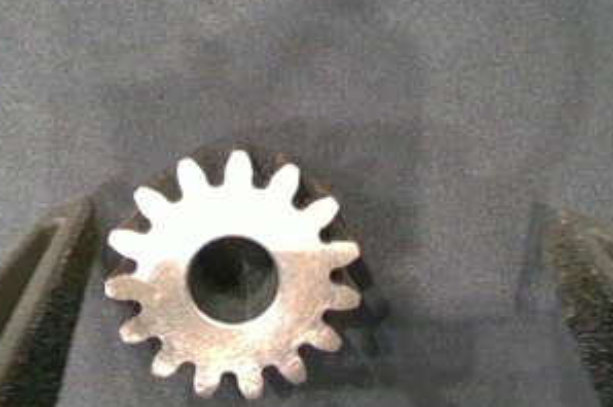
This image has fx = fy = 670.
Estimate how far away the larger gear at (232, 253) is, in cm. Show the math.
Actual size ~ 3.6 cm
Edges: (232, 153), (232, 373)
Size in pixels = 373 - 153 = 220 px
Distance = focal length * actual size / size in pixels = 670 * 3.6 / 220 = 11.0 cm
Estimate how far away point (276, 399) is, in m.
0.143
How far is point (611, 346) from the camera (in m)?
0.099
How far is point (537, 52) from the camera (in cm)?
13.0
